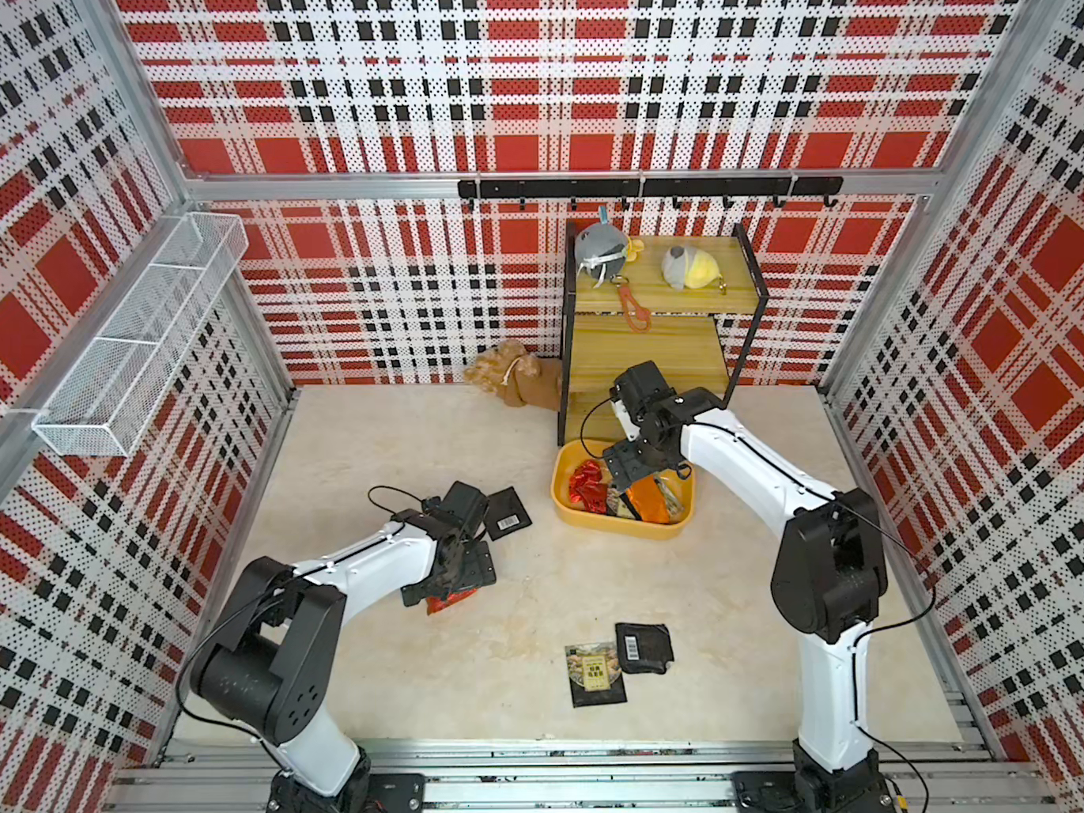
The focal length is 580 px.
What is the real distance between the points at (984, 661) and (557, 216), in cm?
96.4
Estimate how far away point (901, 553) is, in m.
1.045
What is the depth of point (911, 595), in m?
0.962
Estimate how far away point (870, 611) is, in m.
0.572
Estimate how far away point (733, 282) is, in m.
0.910
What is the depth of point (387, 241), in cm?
101.9
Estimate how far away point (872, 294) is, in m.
1.092
